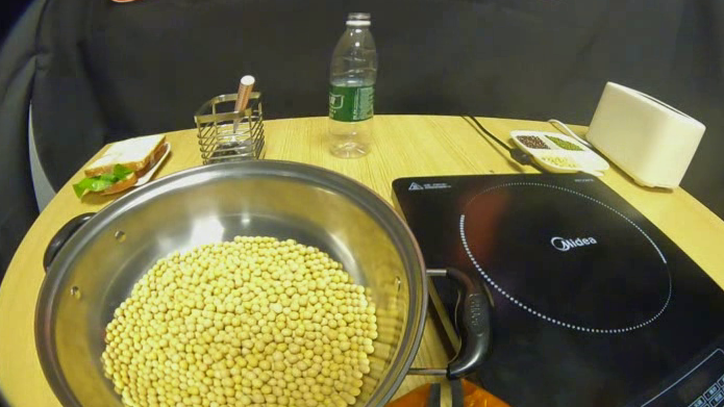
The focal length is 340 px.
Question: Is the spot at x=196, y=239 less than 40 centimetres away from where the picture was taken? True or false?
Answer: True.

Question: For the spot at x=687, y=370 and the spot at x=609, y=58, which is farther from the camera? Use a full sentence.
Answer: Of the pair the spot at x=687, y=370 and the spot at x=609, y=58, the one farther out is the spot at x=609, y=58.

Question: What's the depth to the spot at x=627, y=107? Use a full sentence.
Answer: In this image, the depth of the spot at x=627, y=107 is roughly 41.6 centimetres.

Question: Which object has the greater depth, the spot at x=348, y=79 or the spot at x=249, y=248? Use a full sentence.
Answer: Out of the spot at x=348, y=79 and the spot at x=249, y=248, the one further from the camera is the spot at x=348, y=79.

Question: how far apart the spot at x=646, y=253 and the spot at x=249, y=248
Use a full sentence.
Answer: The actual distance between the spot at x=646, y=253 and the spot at x=249, y=248 is close to 35.5 centimetres.

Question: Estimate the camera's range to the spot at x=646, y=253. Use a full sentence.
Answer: The spot at x=646, y=253 has a depth from the camera of 21.7 centimetres.

